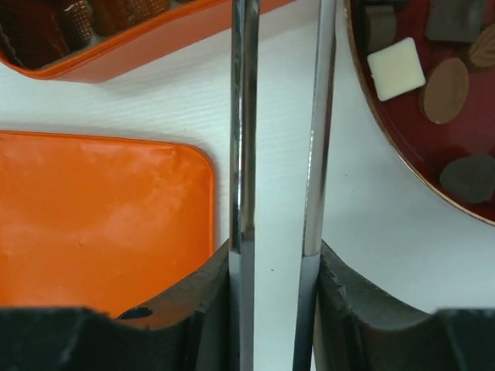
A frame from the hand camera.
Which answer, right or left, is the true side of the gripper where the orange lid sits in the camera view?

Left

Rotating the image by a half turn, which half holds the orange lid, right or left?

Right

